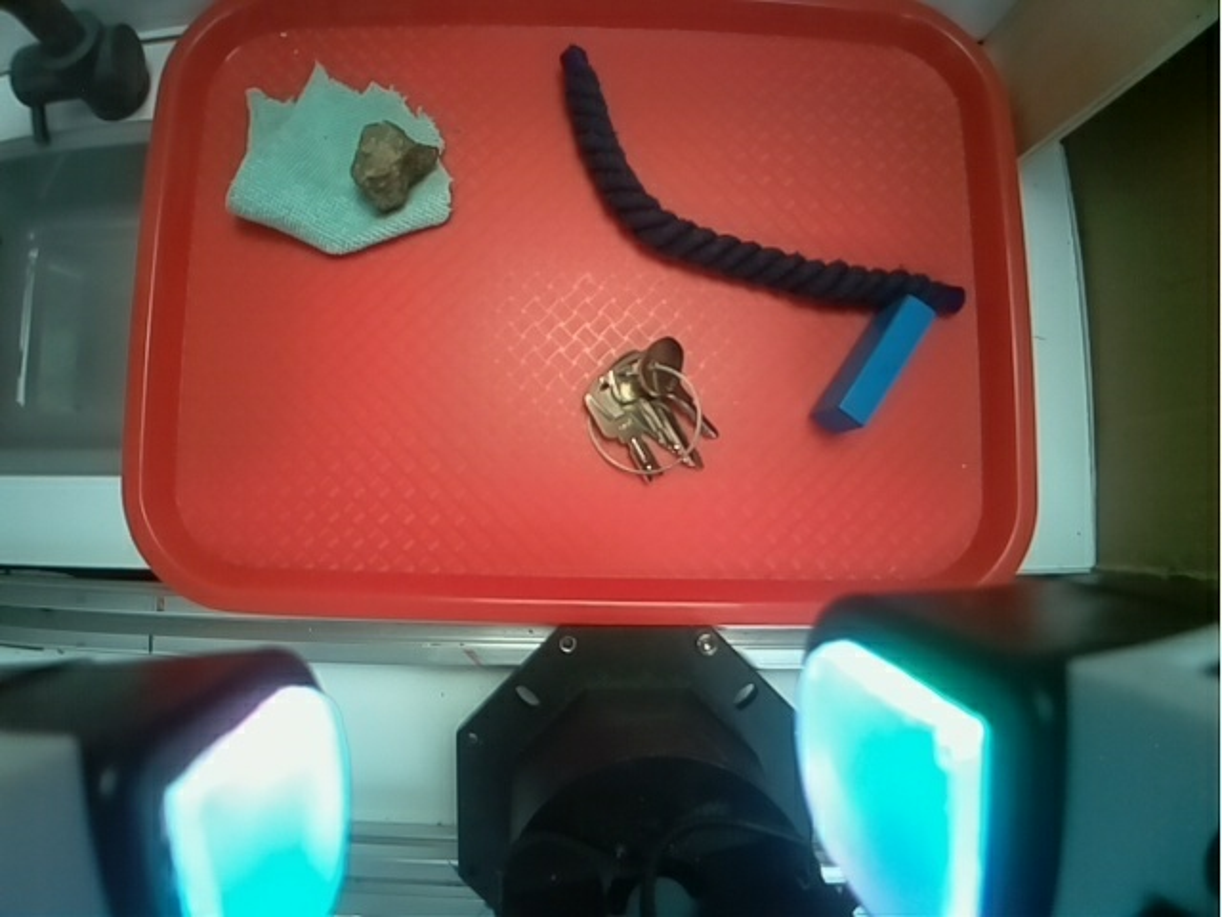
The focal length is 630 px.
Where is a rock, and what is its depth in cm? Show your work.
Pixel: (388, 163)
Opposite edges: (368, 199), (406, 135)
Size in pixels = sqrt((406 - 368)^2 + (199 - 135)^2) = 74 px
True size: about 3.2 cm
Depth = focal length * true size / size in pixels = 630 * 3.2 / 74 = 27.2 cm
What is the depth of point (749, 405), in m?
0.287
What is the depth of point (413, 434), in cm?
28.3
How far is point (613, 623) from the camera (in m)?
0.271
